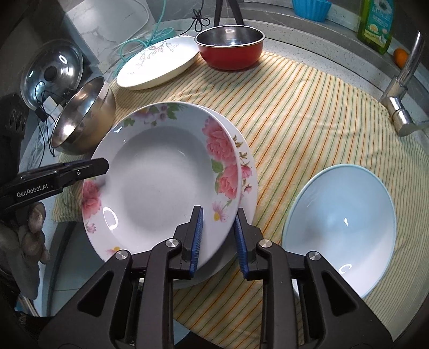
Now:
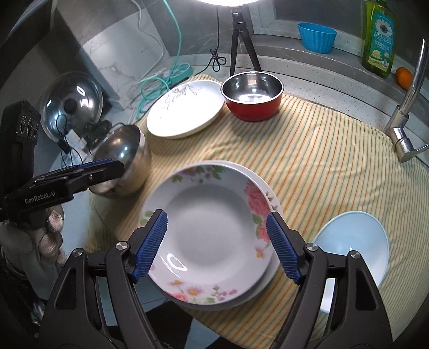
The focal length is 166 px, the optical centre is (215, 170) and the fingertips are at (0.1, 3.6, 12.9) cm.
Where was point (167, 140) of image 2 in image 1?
[136, 92]
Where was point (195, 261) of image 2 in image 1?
[142, 223]
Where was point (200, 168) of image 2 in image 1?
[153, 107]
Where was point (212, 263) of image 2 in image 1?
[161, 227]
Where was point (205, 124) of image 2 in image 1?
[175, 71]
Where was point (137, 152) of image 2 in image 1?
[96, 100]
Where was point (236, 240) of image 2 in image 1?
[191, 195]
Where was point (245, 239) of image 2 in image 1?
[201, 193]
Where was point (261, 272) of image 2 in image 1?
[218, 241]
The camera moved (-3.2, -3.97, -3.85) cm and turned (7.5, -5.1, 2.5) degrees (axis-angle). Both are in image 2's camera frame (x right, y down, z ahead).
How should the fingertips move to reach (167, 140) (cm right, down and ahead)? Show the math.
Match in image 1: (136, 92)
Lens distortion: too large to triangulate
Depth ≈ 32.5 cm
Right of the camera ≈ -9.7 cm
Down from the camera ≈ -6.1 cm
From the fingertips = (right, down, depth) − fingertips = (-9.7, -6.1, 32.5) − (0.1, 3.6, 12.9) = (-9.8, -9.7, 19.6) cm
Between the fingers? no
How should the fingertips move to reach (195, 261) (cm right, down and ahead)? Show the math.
Match in image 1: (142, 223)
Lens distortion: too large to triangulate
Depth ≈ 18.5 cm
Right of the camera ≈ -2.6 cm
Down from the camera ≈ 11.5 cm
From the fingertips = (right, down, depth) − fingertips = (-2.6, 11.5, 18.5) − (0.1, 3.6, 12.9) = (-2.7, 7.9, 5.6) cm
Between the fingers? no
